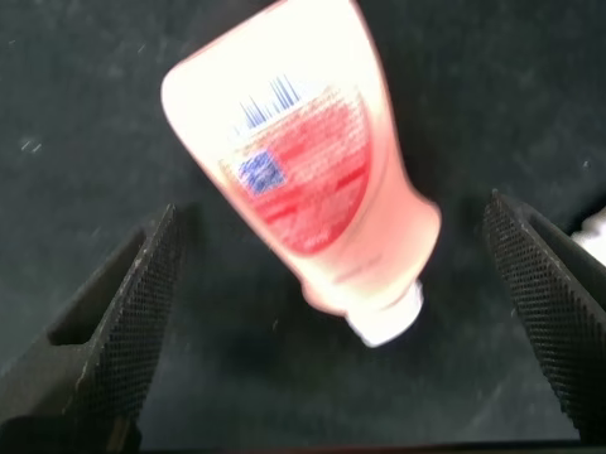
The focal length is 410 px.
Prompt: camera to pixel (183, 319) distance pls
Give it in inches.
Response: About 6.5 inches.

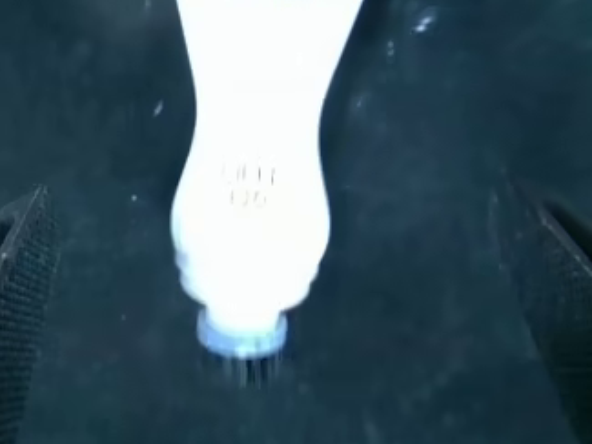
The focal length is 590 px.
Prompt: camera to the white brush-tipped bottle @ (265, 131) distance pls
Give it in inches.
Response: About 5.6 inches.

